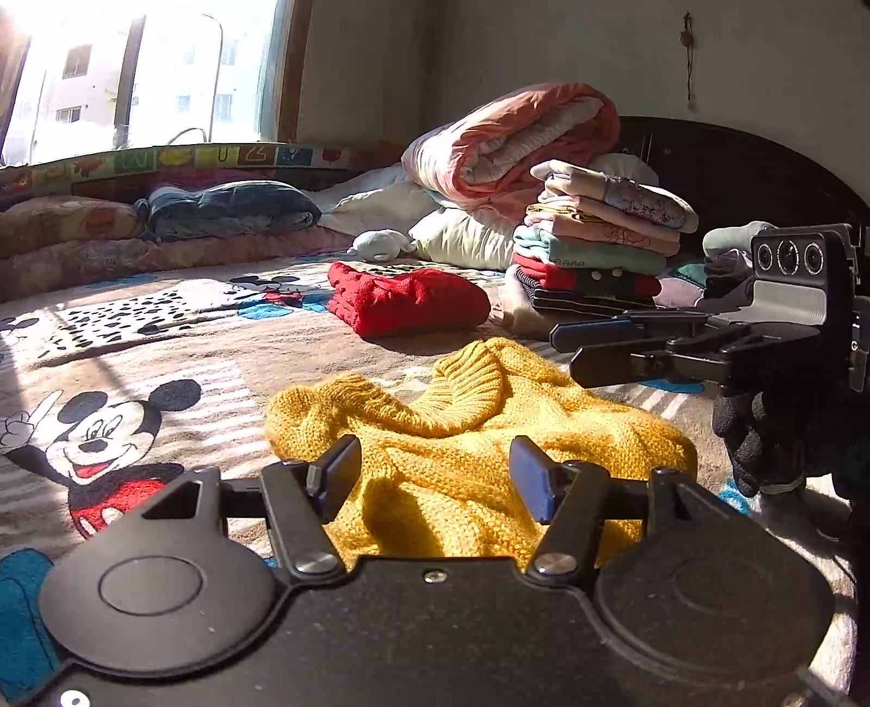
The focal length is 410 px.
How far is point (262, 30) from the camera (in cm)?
125.9
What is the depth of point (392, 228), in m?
1.29
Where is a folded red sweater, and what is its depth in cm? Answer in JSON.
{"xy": [409, 298], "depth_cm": 50.6}
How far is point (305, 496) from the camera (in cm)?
8.7
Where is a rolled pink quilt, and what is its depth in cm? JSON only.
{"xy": [510, 142], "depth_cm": 95.2}
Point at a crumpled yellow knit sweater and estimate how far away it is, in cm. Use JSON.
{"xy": [477, 435], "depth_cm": 20.2}
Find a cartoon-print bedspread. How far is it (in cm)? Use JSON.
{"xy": [162, 348], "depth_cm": 41.6}
